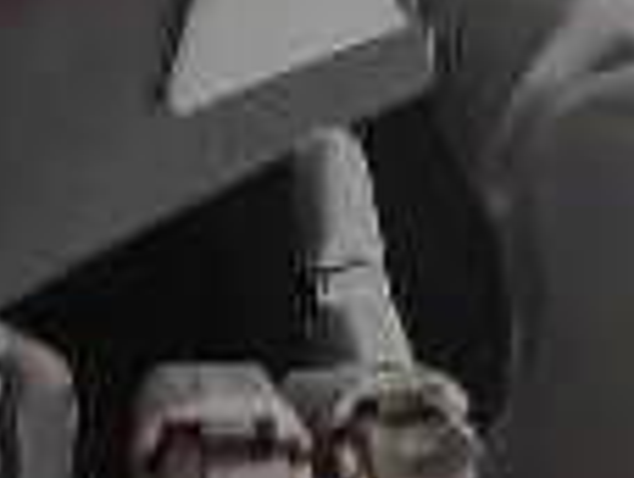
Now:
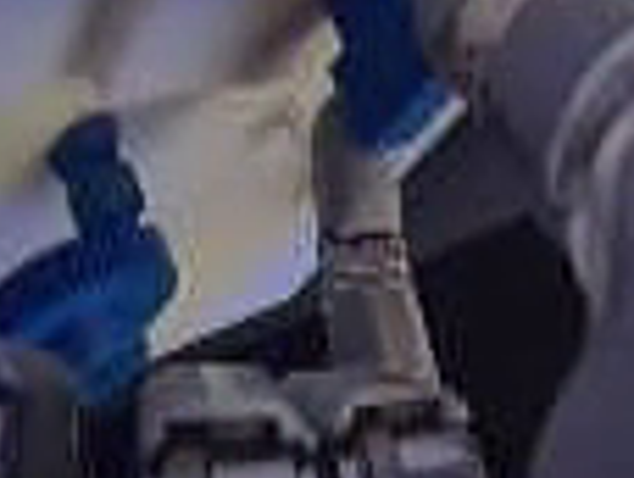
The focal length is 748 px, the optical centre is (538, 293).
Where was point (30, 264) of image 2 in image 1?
out of view
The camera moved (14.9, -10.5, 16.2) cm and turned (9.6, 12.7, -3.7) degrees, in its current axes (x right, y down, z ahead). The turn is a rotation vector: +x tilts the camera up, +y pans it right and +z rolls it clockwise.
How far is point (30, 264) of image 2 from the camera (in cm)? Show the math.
Match in image 1: out of view, so can't triangulate
Estimated depth ≈ 14.5 cm
